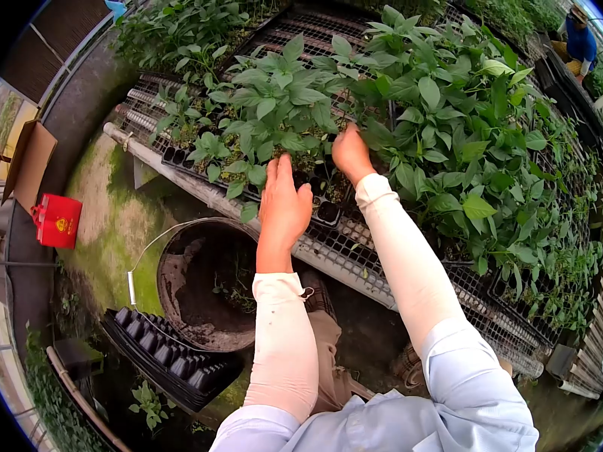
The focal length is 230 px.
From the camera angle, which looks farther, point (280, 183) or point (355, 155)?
point (355, 155)

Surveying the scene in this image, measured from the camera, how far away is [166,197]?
90.2cm

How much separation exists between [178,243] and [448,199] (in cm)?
58.1

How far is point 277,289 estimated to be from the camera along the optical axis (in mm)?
275

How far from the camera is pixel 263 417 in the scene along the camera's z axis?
192mm

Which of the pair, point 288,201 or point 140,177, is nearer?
point 288,201

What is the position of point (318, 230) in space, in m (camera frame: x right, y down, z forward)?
(0.039, 0.011, 0.543)

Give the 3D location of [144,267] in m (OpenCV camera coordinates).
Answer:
(-0.732, 0.186, 0.881)

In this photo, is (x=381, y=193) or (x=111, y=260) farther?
(x=111, y=260)

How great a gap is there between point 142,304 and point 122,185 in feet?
2.079

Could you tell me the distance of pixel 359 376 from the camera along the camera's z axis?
73.7 centimetres

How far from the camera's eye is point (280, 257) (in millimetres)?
285

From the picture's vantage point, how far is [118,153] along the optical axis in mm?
984

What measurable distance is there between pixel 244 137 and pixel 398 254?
0.314 m

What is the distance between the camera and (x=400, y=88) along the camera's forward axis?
291 mm

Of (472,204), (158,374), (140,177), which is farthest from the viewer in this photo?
(140,177)

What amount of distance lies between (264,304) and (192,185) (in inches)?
17.58

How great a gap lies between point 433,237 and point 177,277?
0.658 meters

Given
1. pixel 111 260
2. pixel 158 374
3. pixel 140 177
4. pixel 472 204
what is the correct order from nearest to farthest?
pixel 472 204, pixel 158 374, pixel 140 177, pixel 111 260

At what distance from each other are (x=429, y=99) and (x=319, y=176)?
0.970ft

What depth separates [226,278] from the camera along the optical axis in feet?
2.606

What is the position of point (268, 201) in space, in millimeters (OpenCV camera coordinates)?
(-46, -34, 324)

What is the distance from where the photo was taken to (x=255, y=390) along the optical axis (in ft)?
0.774
